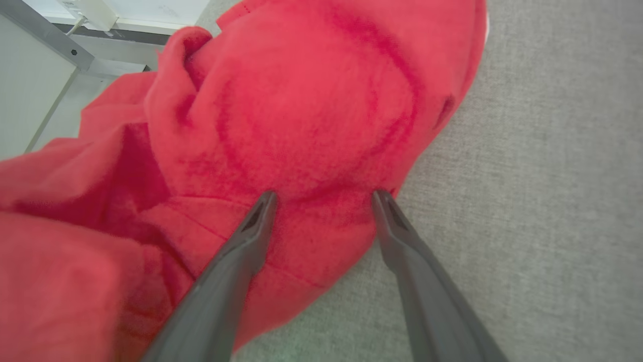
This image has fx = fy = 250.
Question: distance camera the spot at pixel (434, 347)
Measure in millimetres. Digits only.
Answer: 55

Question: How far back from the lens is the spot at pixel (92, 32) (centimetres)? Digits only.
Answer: 53.8

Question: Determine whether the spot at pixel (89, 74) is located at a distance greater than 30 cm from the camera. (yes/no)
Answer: yes

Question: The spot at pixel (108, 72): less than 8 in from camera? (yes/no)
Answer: no

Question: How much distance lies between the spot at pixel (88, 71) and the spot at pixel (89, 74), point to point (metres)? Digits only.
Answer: 0.017

